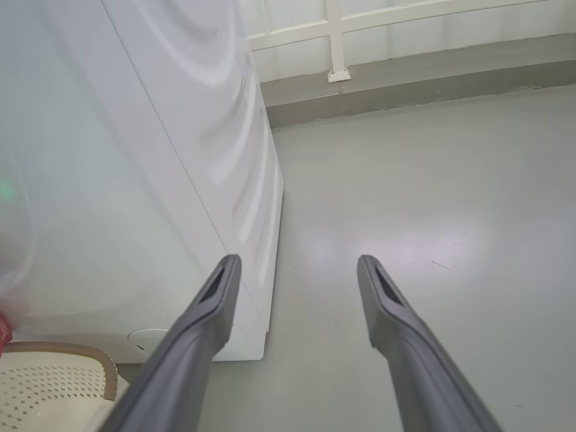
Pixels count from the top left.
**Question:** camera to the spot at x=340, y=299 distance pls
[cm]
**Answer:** 50.5 cm

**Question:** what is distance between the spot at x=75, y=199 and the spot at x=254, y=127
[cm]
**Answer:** 36.9 cm

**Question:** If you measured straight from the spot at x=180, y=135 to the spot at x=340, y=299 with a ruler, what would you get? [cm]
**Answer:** 37.4 cm

